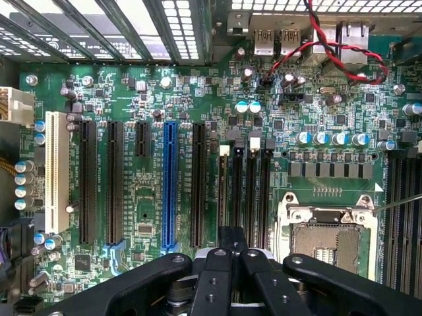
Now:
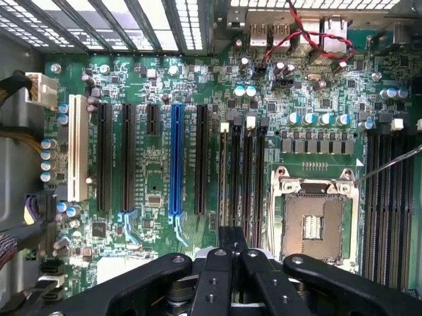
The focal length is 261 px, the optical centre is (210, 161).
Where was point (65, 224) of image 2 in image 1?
[44, 257]
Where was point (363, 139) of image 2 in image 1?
[383, 161]
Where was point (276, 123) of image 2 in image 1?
[283, 143]
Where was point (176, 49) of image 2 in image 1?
[168, 58]
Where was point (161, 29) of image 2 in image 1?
[151, 34]
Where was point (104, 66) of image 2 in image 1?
[87, 78]
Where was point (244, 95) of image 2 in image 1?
[247, 111]
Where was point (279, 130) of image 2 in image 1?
[287, 151]
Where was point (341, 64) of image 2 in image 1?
[359, 75]
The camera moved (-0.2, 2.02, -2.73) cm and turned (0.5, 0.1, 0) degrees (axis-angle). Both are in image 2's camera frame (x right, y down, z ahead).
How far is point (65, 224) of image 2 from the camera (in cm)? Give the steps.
In image 1: (44, 257)
Lens distortion: small
Without the rotation = (44, 257) rotated by (-0.5, -0.1, 0) degrees = (43, 260)
Disparity in y = 260 - 224 = 36 px
Pixels from centre = 260 - 161 = 99 px
Depth = (focal length · move down - pixels from centre · move ahead) / disparity = (261 · 2.02 - 99 · (-2.73)) / 36 = (527.22 - (-270.27)) / 36 = 797.49 / 36 = 22.2 cm
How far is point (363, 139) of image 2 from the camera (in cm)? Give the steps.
In image 1: (383, 161)
Lens distortion: small
Without the rotation = (383, 161) rotated by (-0.5, -0.1, 0) degrees = (382, 163)
Disparity in y = 163 - 139 = 24 px
Pixels from centre = 163 - 161 = 2 px
Depth = (focal length · move down - pixels from centre · move ahead) / disparity = (261 · 2.02 - 2 · (-2.73)) / 24 = (527.22 - (-5.46)) / 24 = 532.68 / 24 = 22.2 cm
